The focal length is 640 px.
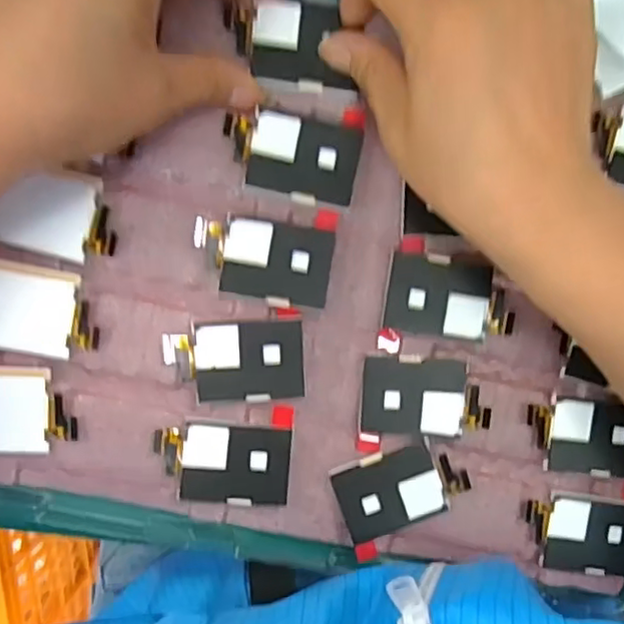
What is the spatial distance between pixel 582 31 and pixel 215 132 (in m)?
0.15

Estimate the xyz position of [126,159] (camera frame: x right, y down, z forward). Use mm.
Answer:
(-77, -62, 277)

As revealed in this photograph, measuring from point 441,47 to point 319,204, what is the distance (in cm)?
8.4

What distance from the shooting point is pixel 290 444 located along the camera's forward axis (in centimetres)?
27.7

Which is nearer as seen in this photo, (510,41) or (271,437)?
(510,41)

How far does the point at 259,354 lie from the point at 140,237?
0.228 ft

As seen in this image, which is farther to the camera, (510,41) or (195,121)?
(195,121)

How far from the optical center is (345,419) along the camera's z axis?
28.4 centimetres

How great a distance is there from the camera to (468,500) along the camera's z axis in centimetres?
28.7

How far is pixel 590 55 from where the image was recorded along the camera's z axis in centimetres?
23.9

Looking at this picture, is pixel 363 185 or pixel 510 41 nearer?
pixel 510 41

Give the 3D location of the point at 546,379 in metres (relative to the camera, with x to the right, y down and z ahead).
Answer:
(0.109, 0.032, 0.292)

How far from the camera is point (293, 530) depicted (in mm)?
279

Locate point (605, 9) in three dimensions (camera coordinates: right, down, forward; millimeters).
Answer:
(124, -126, 280)

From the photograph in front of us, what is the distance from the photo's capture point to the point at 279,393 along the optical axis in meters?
0.28

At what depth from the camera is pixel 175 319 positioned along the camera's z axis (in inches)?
10.87

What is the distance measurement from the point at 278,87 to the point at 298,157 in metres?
0.03

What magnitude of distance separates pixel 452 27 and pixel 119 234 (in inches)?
5.91

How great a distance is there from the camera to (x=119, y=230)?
10.74 inches

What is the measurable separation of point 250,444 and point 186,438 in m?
0.03

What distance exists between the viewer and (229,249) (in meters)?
0.28
